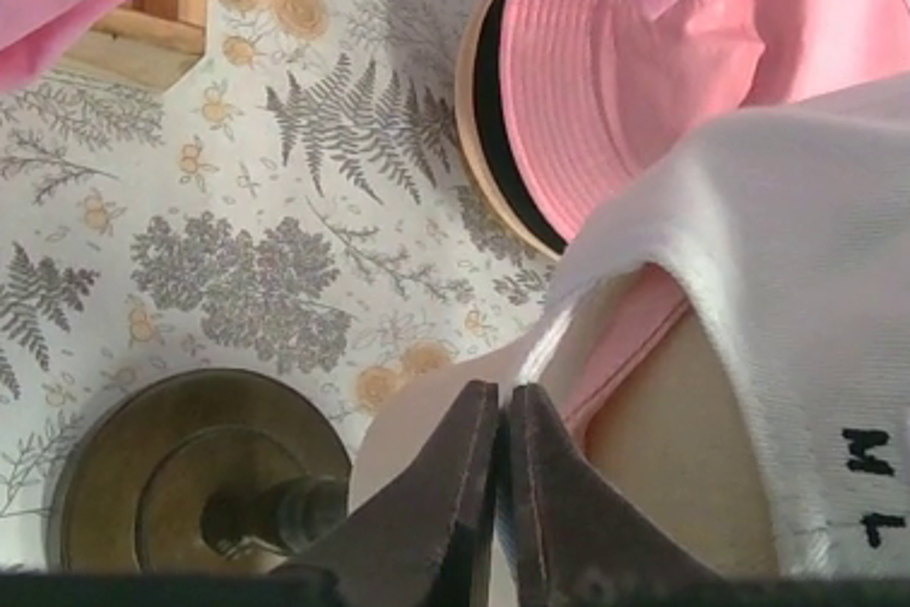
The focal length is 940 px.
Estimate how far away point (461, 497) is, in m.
0.097
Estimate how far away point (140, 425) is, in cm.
43.0
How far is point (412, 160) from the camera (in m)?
0.611
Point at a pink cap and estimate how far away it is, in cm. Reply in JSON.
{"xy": [798, 8], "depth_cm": 47.4}
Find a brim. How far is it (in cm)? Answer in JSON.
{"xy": [574, 164], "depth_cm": 55.0}
